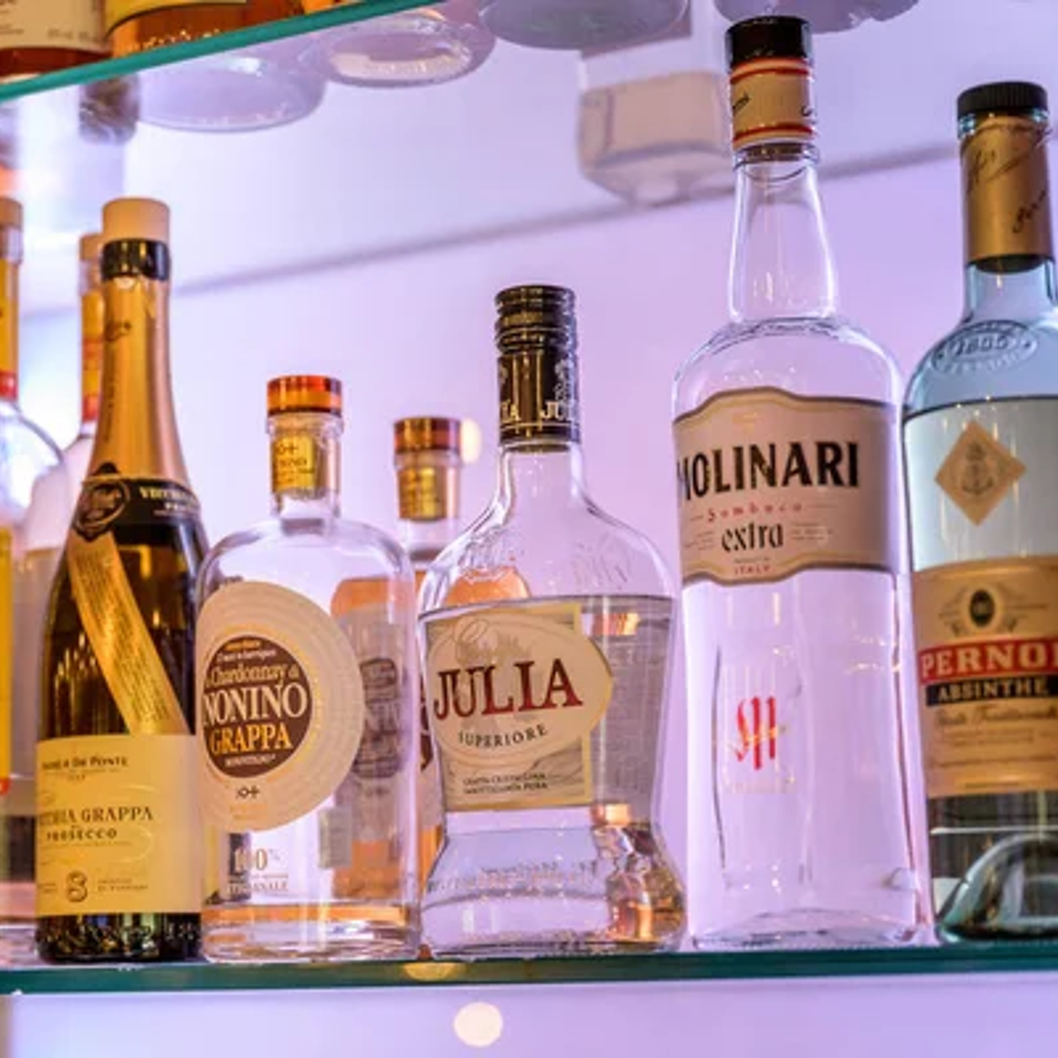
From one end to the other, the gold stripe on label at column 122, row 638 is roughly 0.3 feet.
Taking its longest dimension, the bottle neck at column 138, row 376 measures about 0.3 feet.
